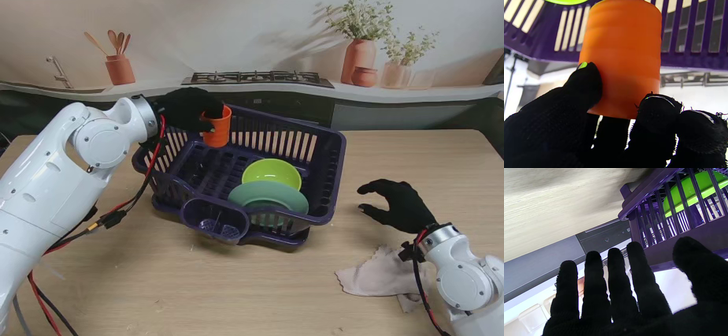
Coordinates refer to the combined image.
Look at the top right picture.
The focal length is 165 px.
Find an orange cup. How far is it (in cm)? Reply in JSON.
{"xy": [623, 53], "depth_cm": 11.8}
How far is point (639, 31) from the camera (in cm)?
12.2
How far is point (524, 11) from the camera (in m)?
0.332
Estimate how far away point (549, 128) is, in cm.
6.7
